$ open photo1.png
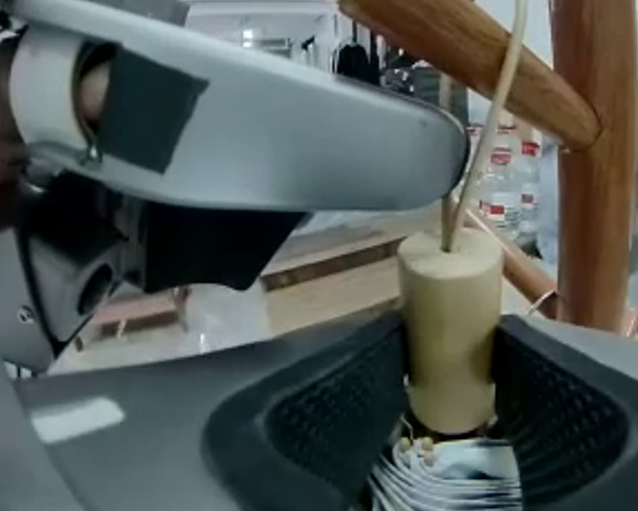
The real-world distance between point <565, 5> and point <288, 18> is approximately 7.75 m.
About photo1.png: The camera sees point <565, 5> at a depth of 0.07 m.
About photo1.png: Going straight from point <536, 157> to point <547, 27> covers 0.94 m.
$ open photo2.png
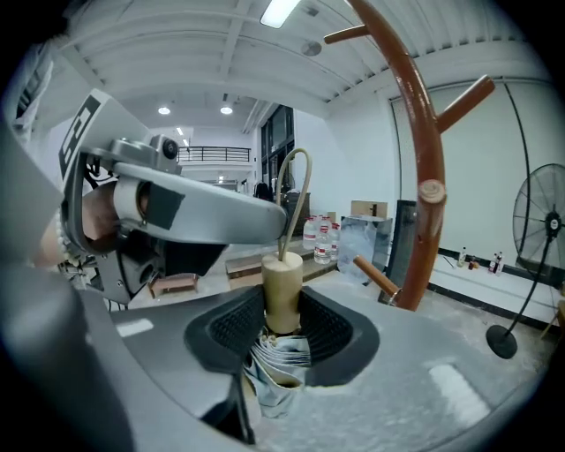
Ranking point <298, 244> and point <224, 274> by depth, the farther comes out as point <298, 244>.
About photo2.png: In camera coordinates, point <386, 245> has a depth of 1.46 m.
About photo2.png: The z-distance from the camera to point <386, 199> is 1.53 m.
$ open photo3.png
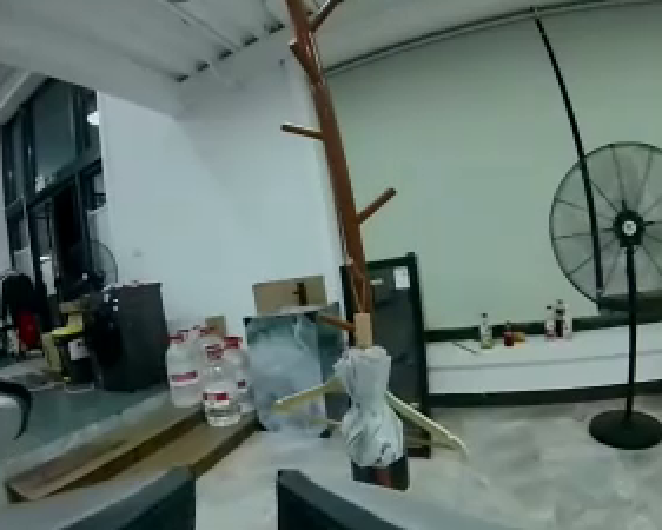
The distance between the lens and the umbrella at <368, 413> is 0.62 m.
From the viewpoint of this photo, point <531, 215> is 2.32 m away.
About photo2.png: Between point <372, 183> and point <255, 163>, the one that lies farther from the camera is point <255, 163>.
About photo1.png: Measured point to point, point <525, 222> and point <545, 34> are 1.29 m apart.
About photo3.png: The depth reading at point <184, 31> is 2.21 m.
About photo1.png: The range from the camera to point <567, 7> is 0.07 m.
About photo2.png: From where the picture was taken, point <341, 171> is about 2.13 m away.
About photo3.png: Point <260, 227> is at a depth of 2.73 m.
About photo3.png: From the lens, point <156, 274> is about 3.08 m away.
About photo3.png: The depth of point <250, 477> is 1.63 m.
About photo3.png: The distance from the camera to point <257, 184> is 2.73 m.
